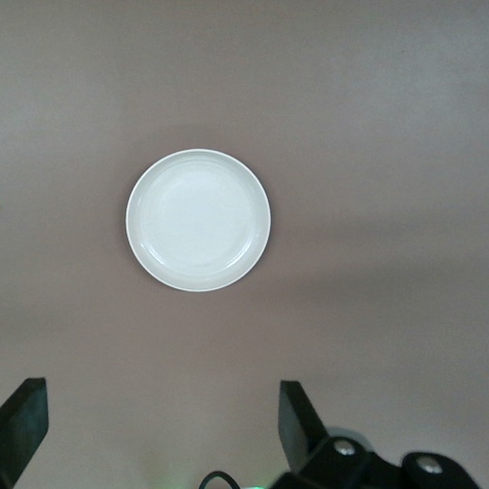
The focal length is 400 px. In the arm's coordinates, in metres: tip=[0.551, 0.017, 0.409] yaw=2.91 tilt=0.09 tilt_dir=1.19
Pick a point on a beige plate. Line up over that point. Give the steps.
Beige plate: at (198, 220)
Going straight down, the gripper lands at: (186, 229)
Error right in the picture ≈ 0.018 m
Error up in the picture ≈ 0.012 m
Picture right, in the arm's axes = (cos(yaw), sin(yaw)) = (cos(2.91), sin(2.91)) = (-0.973, 0.230)
Picture up, in the arm's axes = (-sin(yaw), cos(yaw)) = (-0.230, -0.973)
Move = error right × picture right + error up × picture up = 0.018 × (-0.973, 0.230) + 0.012 × (-0.230, -0.973) = (-0.020, -0.008) m
Target = tip + move = (0.551, 0.017) + (-0.020, -0.008) = (0.531, 0.009) m
Distance to move = √((-0.020)² + (-0.008)²) = 0.022 m
Already lined up (within 0.02 m)? 0.022 ≥ 0.02, so no
